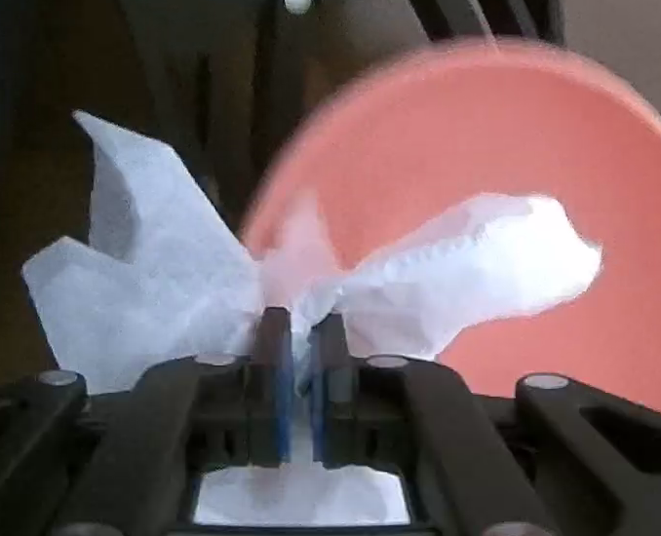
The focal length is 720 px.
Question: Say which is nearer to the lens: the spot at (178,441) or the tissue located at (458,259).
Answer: It looks like the spot at (178,441) is nearer.

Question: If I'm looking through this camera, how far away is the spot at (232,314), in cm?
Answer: Estimated at 13.5 cm.

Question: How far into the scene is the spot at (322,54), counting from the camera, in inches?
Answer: I'd say 11.3 in.

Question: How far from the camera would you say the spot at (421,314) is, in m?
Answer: Somewhere near 0.137 m.

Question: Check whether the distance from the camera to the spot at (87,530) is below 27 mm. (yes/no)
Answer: No.

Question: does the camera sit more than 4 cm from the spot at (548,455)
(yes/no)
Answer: Yes.

